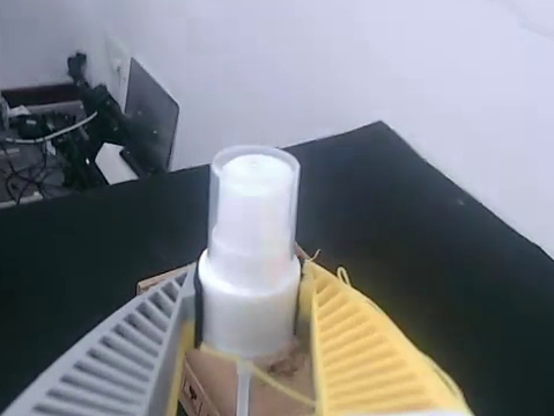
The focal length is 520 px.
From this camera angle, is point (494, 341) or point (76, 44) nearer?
point (494, 341)

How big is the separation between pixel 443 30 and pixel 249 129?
0.49 m

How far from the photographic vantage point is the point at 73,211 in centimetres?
60.9

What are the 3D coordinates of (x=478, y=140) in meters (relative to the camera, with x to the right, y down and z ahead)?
(0.279, -0.093, 0.735)

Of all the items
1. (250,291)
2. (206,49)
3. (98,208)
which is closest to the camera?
(250,291)

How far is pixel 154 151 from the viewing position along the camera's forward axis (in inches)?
57.27

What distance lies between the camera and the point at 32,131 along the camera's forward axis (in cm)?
153.2

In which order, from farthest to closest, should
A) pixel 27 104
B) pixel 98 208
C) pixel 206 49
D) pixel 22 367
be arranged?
pixel 27 104 → pixel 206 49 → pixel 98 208 → pixel 22 367

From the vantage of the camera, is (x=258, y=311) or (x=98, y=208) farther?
(x=98, y=208)

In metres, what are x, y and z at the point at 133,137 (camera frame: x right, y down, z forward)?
(-0.420, -0.206, 1.524)

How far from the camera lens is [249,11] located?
1.04 meters

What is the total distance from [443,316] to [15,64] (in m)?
1.70

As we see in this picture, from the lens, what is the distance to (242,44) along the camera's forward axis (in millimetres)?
1077

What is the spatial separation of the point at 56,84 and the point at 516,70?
1622 millimetres

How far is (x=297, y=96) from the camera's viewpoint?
0.99 meters

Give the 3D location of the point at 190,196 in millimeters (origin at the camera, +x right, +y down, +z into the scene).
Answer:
(-111, -15, 669)

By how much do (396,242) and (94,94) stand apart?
125.5cm

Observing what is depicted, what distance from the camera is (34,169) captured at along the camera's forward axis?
4.854 feet

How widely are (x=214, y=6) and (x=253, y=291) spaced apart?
110.5 cm

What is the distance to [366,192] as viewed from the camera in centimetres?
70.8

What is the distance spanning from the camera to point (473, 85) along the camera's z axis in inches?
28.40

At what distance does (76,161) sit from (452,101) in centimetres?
101.6

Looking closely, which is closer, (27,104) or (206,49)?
(206,49)
